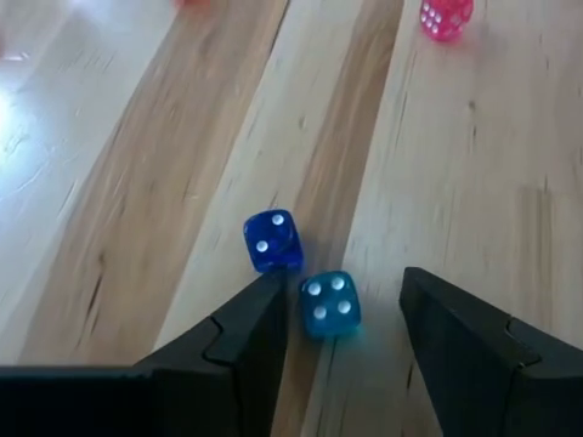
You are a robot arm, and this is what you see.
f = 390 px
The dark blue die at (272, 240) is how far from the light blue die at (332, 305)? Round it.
0.02 meters.
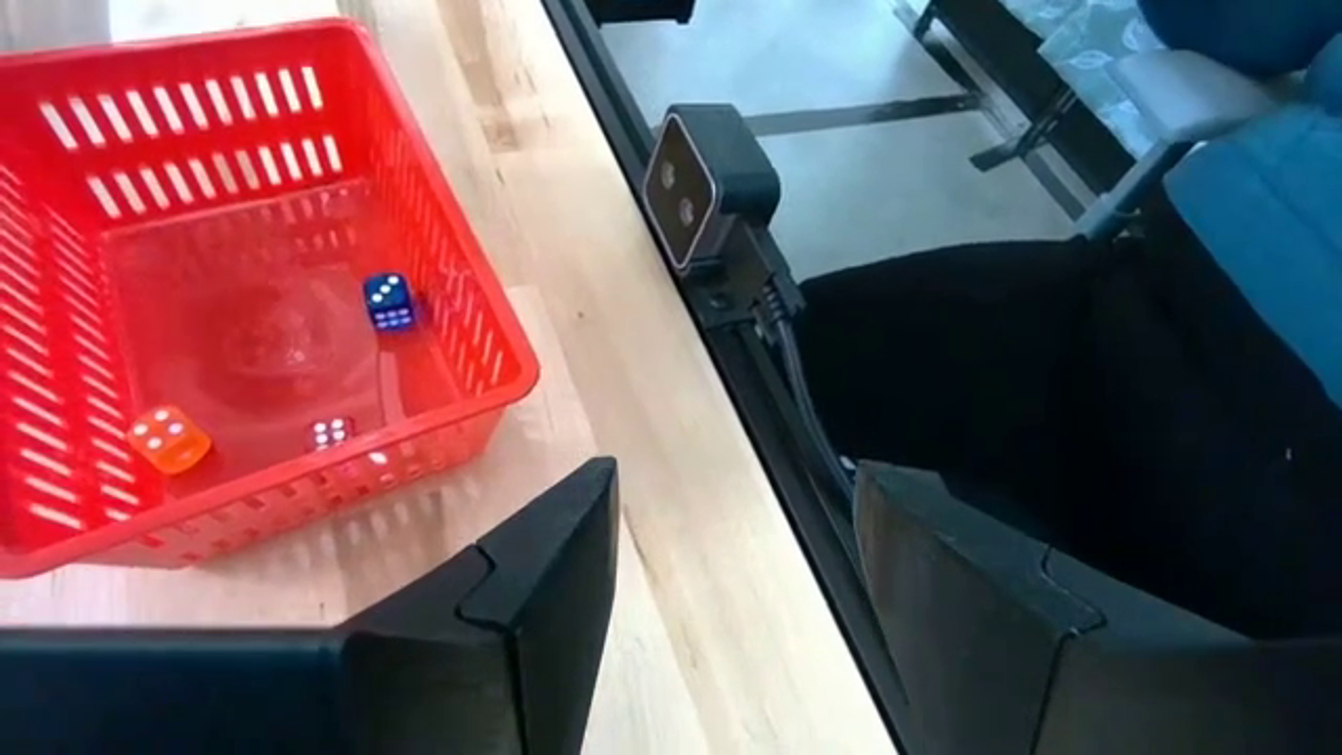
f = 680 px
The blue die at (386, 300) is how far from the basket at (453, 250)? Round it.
0.04 meters.
